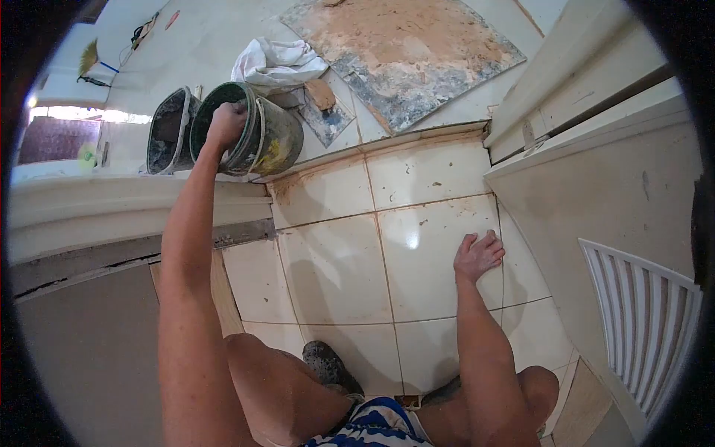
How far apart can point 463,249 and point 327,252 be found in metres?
0.345

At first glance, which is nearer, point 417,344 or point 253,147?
point 253,147

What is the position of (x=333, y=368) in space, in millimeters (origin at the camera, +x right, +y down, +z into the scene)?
(-80, 413, 606)

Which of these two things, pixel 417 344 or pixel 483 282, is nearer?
pixel 483 282

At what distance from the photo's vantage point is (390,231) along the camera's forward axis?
1.828 feet

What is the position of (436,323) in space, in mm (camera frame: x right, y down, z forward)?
(205, 244, 558)

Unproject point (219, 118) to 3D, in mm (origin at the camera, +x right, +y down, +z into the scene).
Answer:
(-253, -206, 320)

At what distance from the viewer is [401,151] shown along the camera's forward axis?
1.673ft

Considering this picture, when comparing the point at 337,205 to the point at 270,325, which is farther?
the point at 270,325

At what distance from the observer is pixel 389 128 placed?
43.3cm

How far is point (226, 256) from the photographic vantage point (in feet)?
2.294

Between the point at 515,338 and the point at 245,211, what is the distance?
2.730 ft

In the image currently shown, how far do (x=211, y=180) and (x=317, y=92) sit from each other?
0.297 meters

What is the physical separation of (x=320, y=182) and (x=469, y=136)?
38.9cm

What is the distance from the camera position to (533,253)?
445 millimetres

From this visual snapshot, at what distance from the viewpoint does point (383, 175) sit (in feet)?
1.749

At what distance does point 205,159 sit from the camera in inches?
11.73

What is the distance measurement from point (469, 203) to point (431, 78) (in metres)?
0.300

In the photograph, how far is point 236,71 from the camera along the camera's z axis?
0.348 metres

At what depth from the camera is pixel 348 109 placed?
18.31 inches

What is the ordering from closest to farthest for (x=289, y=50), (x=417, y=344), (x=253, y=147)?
(x=253, y=147) → (x=289, y=50) → (x=417, y=344)

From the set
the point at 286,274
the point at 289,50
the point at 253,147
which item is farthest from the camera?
the point at 286,274

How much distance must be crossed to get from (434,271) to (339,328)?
31.9 centimetres
